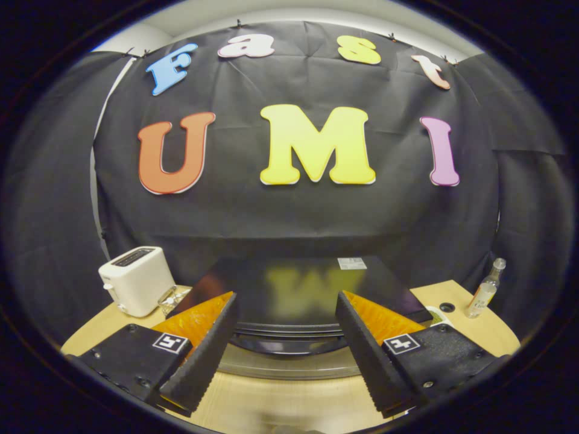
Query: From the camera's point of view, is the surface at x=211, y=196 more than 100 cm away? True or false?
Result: False.
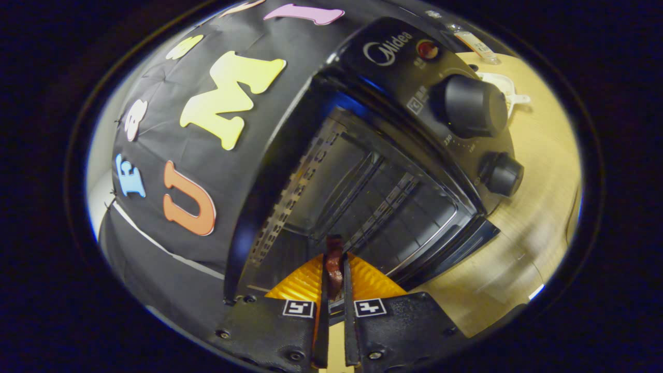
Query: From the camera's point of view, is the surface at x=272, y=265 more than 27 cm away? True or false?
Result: False.
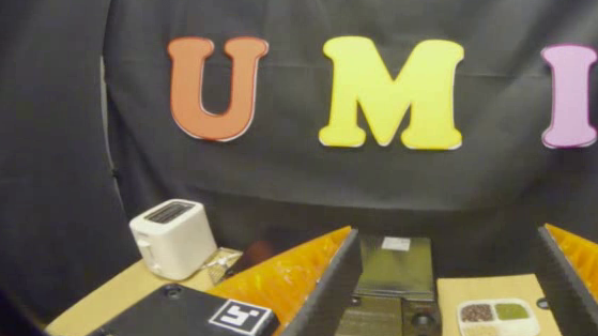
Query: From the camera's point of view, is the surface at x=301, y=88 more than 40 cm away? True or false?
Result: True.
